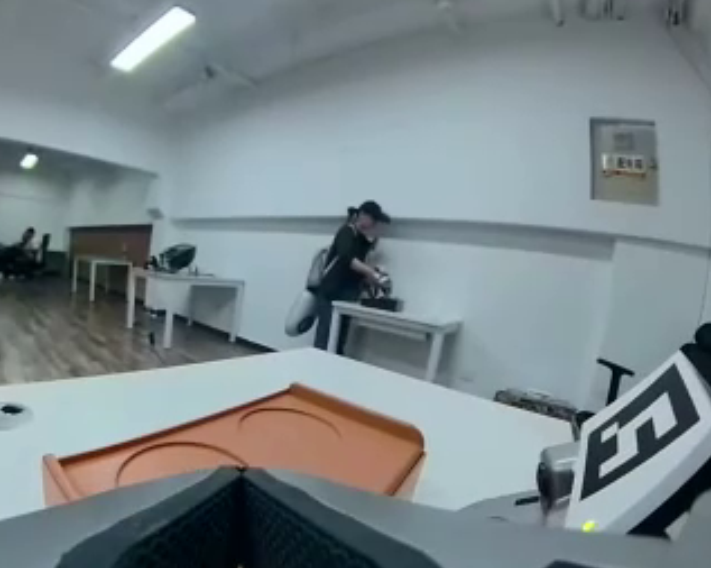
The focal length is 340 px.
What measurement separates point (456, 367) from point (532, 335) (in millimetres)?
586

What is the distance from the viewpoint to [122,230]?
180.81 inches

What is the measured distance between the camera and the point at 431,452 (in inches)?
16.54

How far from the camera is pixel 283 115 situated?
3310 millimetres

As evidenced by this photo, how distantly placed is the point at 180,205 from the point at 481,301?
12.169 feet

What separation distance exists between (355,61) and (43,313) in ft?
14.539

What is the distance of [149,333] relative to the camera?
3.189m

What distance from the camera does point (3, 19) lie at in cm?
174.1

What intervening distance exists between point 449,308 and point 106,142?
4.263m

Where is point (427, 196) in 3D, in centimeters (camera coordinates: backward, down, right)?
(-270.3, -66.6, 56.4)

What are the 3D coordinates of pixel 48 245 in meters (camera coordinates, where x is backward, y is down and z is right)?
(-3.891, -0.702, -4.740)

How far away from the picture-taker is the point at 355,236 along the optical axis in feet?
8.773

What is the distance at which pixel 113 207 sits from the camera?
4.503 metres

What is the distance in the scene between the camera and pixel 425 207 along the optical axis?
2.706 m

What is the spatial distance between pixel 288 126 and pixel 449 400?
3.296 metres

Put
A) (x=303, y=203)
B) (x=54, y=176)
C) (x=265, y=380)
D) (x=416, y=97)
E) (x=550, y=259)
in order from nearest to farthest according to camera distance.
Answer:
(x=265, y=380)
(x=550, y=259)
(x=416, y=97)
(x=303, y=203)
(x=54, y=176)

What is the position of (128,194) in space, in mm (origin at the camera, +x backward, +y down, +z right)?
(-4585, -1552, -3557)

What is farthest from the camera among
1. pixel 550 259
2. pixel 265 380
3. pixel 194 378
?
pixel 550 259

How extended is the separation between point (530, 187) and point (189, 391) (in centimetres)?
257.3

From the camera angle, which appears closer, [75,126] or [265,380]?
[265,380]

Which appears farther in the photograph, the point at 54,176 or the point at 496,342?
the point at 54,176

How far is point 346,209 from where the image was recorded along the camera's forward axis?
3.001 metres

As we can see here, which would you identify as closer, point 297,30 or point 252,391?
point 252,391
